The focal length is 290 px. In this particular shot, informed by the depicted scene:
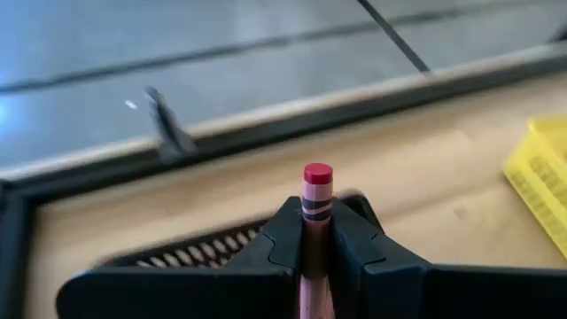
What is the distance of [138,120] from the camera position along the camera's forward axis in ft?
4.59

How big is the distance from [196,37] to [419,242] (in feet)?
6.27

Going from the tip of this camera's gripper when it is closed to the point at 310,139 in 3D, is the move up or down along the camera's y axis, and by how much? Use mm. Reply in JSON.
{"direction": "up", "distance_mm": 40}

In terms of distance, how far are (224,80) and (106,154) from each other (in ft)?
4.72

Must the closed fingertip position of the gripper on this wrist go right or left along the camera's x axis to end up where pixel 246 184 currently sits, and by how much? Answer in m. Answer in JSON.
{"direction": "left", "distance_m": 0.042}

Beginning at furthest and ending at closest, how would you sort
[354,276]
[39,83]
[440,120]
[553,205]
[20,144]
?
[39,83] > [20,144] > [440,120] > [553,205] > [354,276]

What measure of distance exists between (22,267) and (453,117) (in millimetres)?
382

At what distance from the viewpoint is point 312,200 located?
0.08 meters

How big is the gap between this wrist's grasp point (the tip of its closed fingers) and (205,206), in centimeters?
14.0

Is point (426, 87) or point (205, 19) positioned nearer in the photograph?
point (426, 87)

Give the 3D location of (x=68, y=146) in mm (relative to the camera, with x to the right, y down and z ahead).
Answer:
(-995, -70, 1303)

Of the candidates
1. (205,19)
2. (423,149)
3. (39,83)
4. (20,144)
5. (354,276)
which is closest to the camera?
(354,276)

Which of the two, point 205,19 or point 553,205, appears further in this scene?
point 205,19

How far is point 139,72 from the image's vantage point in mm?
1595

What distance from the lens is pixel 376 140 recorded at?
0.27m

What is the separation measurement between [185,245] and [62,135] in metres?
1.55

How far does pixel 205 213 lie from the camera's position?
22.4 centimetres

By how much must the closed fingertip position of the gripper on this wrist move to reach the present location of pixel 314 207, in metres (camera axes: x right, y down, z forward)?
(-0.002, -0.006, -0.027)

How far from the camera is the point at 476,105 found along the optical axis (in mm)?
304

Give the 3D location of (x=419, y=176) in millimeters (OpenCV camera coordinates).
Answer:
(118, 13, 252)

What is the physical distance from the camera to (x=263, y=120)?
0.856 ft

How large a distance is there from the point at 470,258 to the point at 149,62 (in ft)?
6.00

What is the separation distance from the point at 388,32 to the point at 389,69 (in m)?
0.40

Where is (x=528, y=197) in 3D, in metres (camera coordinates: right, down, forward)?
(0.194, 0.028, 0.226)

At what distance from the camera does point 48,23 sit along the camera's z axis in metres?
1.83

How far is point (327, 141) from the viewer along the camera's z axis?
0.881 feet

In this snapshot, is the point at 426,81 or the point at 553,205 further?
the point at 426,81
